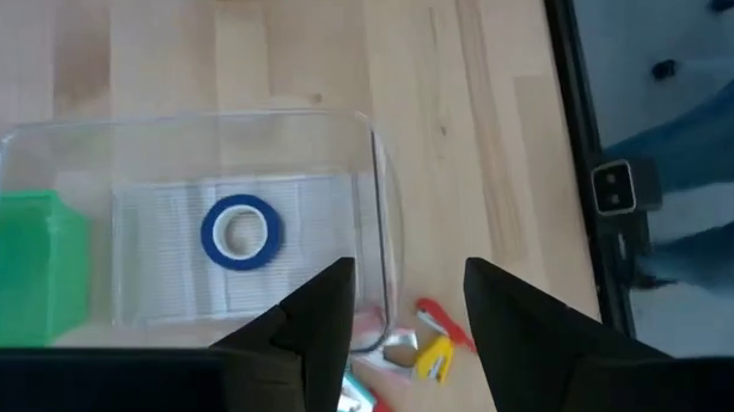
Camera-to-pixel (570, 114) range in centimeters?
37.5

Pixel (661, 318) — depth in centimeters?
35.7

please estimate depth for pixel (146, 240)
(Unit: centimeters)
33.1

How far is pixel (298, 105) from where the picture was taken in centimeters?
35.9

